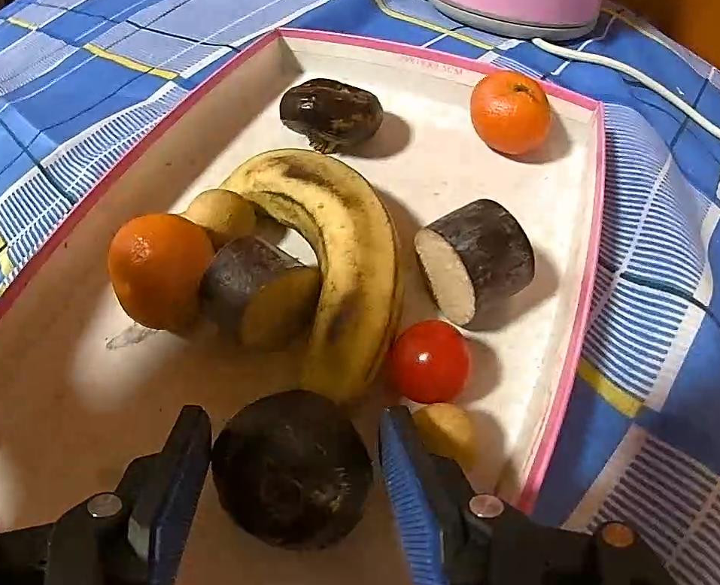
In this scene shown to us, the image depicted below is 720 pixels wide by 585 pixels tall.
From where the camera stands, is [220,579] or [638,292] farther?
[638,292]

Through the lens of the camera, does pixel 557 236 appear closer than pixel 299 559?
No

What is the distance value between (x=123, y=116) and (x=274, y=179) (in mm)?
148

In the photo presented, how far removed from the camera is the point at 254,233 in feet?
0.587

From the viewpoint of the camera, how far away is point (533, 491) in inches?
4.25

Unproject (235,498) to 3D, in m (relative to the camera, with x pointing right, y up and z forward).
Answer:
(-0.031, -0.054, 0.109)

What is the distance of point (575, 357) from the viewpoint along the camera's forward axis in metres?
0.125

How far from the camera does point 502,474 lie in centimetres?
13.0

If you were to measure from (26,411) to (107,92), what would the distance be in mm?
237

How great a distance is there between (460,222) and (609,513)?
0.109 metres

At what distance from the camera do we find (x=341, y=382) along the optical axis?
129 millimetres

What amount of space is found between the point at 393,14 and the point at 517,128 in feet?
0.574

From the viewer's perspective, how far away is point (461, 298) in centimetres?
14.4

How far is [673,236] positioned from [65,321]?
0.839 ft

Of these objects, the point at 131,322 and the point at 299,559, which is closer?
the point at 299,559

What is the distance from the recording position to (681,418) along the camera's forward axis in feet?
0.408

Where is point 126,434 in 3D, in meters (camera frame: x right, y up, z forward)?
(-0.079, -0.050, 0.140)

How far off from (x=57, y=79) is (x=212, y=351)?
312 mm

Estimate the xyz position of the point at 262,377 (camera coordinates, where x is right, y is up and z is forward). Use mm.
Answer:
(-32, -29, 152)

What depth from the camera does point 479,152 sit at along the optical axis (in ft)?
0.690

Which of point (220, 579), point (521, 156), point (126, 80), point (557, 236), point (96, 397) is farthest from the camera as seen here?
point (126, 80)

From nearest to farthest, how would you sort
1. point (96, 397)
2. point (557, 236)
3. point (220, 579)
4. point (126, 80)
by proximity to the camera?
1. point (220, 579)
2. point (96, 397)
3. point (557, 236)
4. point (126, 80)

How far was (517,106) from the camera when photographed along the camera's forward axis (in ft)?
0.604
